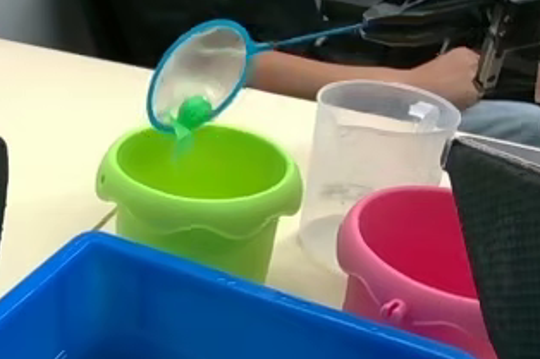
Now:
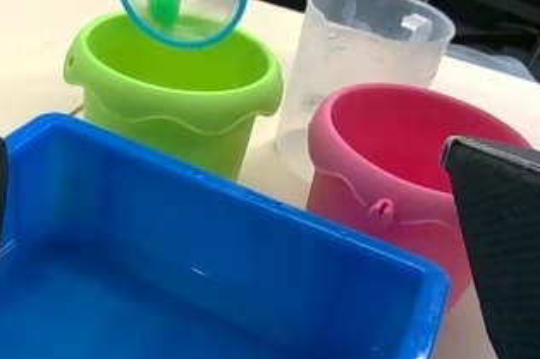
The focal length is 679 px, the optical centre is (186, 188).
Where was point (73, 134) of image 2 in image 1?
[109, 250]
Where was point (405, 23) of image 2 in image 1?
[412, 111]
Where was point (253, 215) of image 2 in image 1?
[286, 317]
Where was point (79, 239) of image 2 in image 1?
[121, 349]
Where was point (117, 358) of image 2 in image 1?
out of view
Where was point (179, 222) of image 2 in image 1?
[216, 327]
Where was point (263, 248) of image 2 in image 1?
[299, 347]
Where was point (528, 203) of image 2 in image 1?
on the gripper
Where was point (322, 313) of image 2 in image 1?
out of view
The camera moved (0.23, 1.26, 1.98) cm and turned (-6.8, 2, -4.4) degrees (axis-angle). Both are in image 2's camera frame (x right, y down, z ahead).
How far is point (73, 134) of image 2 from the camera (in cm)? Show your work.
In image 1: (109, 250)
Lens distortion: small
Corrected for the turn = (109, 250) rotated by (6.8, -2, 4.4) degrees = (84, 162)
Disparity in y = 162 - 134 = 28 px
Pixels from centre = 162 - 188 = -26 px
Depth = (focal length * move down - pixels from centre * move ahead) / disparity = (679 * 1.26 - (-26) * 1.98) / 28 = (855.54 - (-51.48)) / 28 = 907.02 / 28 = 32.4 cm
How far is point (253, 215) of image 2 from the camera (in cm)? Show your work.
In image 1: (286, 317)
Lens distortion: small
Corrected for the turn = (286, 317) rotated by (6.8, -2, 4.4) degrees = (254, 241)
Disparity in y = 241 - 215 = 26 px
Pixels from centre = 241 - 188 = 53 px
Depth = (focal length * move down - pixels from centre * move ahead) / disparity = (679 * 1.26 - 53 * 1.98) / 26 = (855.54 - 104.94) / 26 = 750.6 / 26 = 28.9 cm
